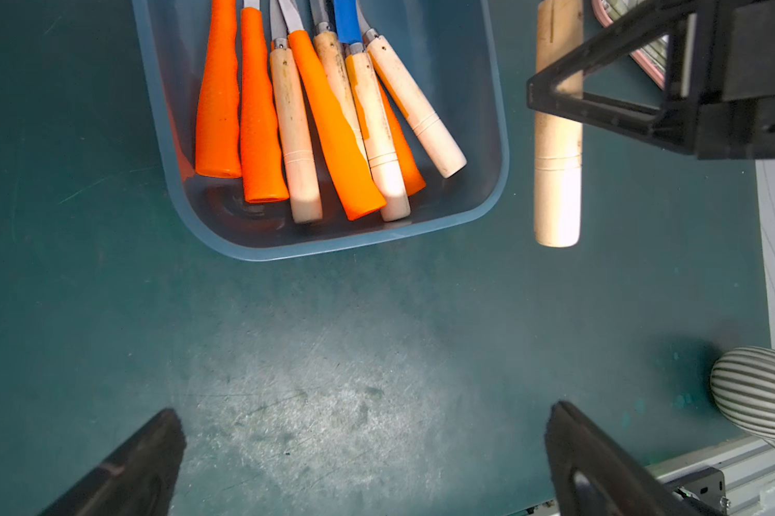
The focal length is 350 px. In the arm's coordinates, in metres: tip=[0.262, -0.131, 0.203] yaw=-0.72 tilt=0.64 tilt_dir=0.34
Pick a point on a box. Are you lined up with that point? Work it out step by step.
Box: at (344, 241)
Going straight down, the gripper lands at: (269, 327)
Gap right in the image ≈ 0.038 m
Gap up in the image ≈ 0.061 m
Image right, in the arm's axes = (cos(yaw), sin(yaw)) = (cos(-0.72), sin(-0.72)) = (0.752, -0.659)
Image up, in the arm's axes = (-sin(yaw), cos(yaw)) = (0.659, 0.752)
Move = gap right * image right + gap up * image up = 0.038 * (0.752, -0.659) + 0.061 * (0.659, 0.752) = (0.069, 0.021) m
Target = tip + move = (0.262, -0.131) + (0.069, 0.021) = (0.331, -0.110) m
Length of the move = sqrt(0.069^2 + 0.021^2) = 0.072 m
Lined up (within 0.02 m)? 0.072 >= 0.02, so no
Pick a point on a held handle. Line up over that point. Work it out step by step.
Held handle: at (557, 151)
Going straight down, the gripper lands at: (269, 327)
Gap right in the image ≈ 0.135 m
Gap up in the image ≈ 0.104 m
Image right, in the arm's axes = (cos(yaw), sin(yaw)) = (cos(-0.72), sin(-0.72)) = (0.752, -0.659)
Image up, in the arm's axes = (-sin(yaw), cos(yaw)) = (0.659, 0.752)
Move = gap right * image right + gap up * image up = 0.135 * (0.752, -0.659) + 0.104 * (0.659, 0.752) = (0.170, -0.011) m
Target = tip + move = (0.262, -0.131) + (0.170, -0.011) = (0.432, -0.142) m
Length of the move = sqrt(0.170^2 + (-0.011)^2) = 0.170 m
Lined up before moving (within 0.02 m)? 0.170 >= 0.02, so no
